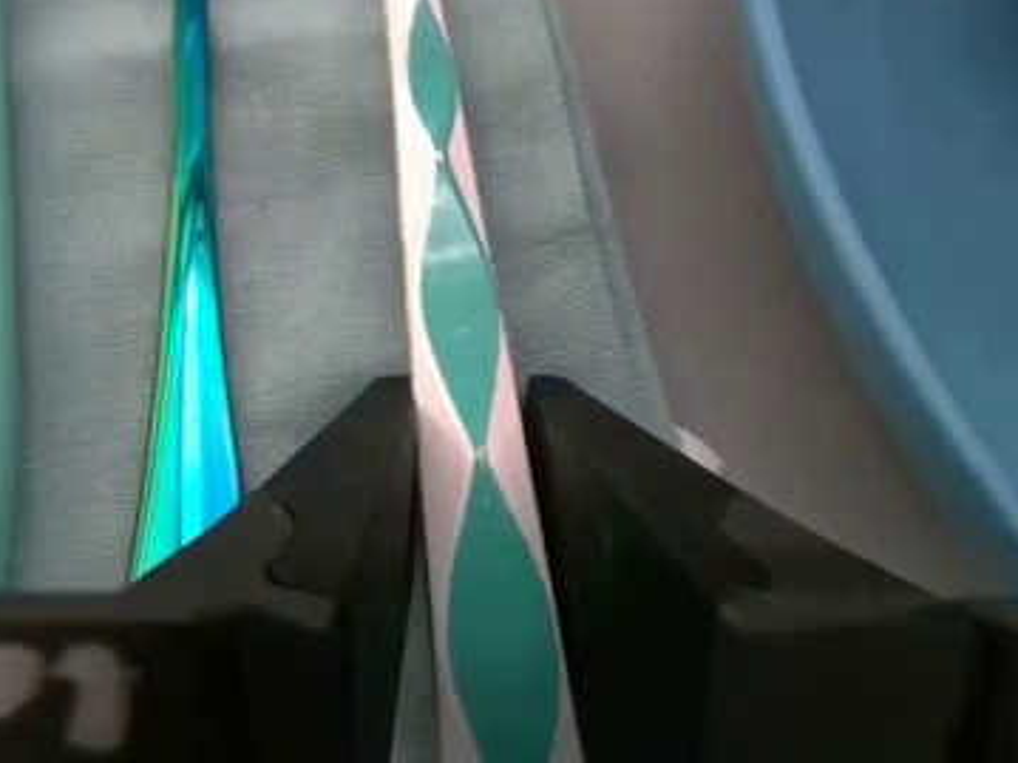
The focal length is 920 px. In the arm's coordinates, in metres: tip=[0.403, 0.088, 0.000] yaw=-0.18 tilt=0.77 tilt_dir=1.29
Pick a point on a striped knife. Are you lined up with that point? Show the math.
Striped knife: at (443, 253)
Where the gripper would land if lowered vertically: (476, 421)
Gap right in the picture ≈ -0.006 m
Gap up in the picture ≈ 0.016 m
Picture right, in the arm's axes = (cos(yaw), sin(yaw)) = (cos(-0.18), sin(-0.18)) = (0.984, -0.179)
Picture up, in the arm's axes = (-sin(yaw), cos(yaw)) = (0.179, 0.984)
Move = gap right × picture right + gap up × picture up = -0.006 × (0.984, -0.179) + 0.016 × (0.179, 0.984) = (-0.003, 0.017) m
New position = tip + move = (0.403, 0.088) + (-0.003, 0.017) = (0.400, 0.105) m
Length of the move = √((-0.003)² + 0.017²) = 0.017 m
Lined up (within 0.02 m)? 0.017 < 0.02, so yes
